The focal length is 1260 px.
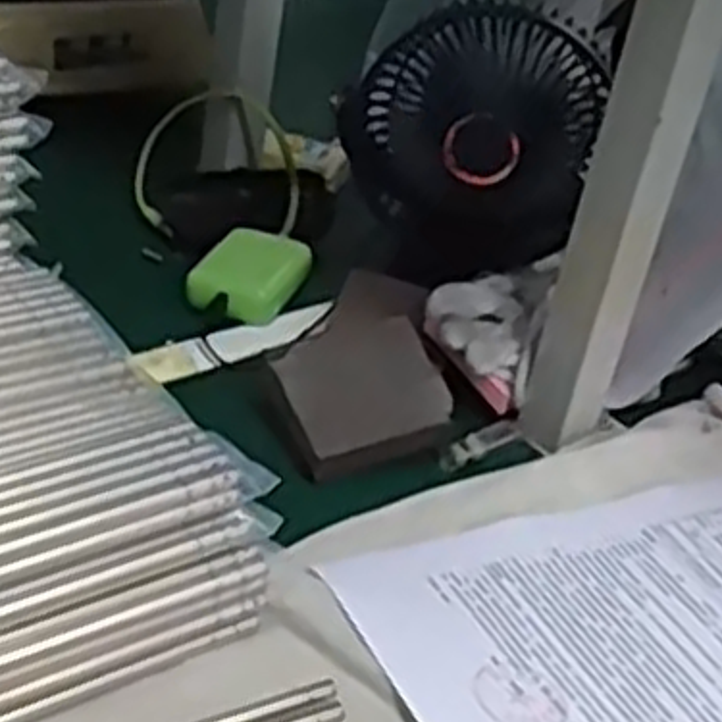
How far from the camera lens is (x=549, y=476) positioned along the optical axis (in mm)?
650

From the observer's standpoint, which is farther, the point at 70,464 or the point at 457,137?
the point at 457,137

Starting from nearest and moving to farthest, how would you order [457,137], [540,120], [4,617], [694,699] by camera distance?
1. [4,617]
2. [694,699]
3. [457,137]
4. [540,120]

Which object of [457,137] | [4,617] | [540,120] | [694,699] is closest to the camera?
[4,617]

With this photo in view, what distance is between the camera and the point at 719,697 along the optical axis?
0.548 meters

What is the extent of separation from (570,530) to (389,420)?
0.336ft

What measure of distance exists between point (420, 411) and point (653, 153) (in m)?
0.166

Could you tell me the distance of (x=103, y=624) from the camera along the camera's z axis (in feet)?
1.551

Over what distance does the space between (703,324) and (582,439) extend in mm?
86

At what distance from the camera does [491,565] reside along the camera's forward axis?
0.588 metres

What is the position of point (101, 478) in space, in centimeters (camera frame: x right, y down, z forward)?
(-10.0, 4.5, 47.9)

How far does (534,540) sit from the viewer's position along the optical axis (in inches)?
23.97

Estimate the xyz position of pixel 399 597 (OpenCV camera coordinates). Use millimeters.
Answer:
(17, 105, 556)

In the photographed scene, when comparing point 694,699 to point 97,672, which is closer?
point 97,672

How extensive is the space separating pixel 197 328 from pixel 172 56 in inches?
13.74

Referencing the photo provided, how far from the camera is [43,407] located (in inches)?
19.86

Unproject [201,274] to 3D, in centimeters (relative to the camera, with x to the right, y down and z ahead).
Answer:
(-9.5, -5.1, 74.8)

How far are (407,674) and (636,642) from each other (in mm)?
112

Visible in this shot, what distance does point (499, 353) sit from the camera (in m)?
0.676

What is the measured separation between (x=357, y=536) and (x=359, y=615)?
5.8 centimetres

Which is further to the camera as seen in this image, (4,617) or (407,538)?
(407,538)

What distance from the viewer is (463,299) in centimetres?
69.2

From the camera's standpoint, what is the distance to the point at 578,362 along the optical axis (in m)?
0.651
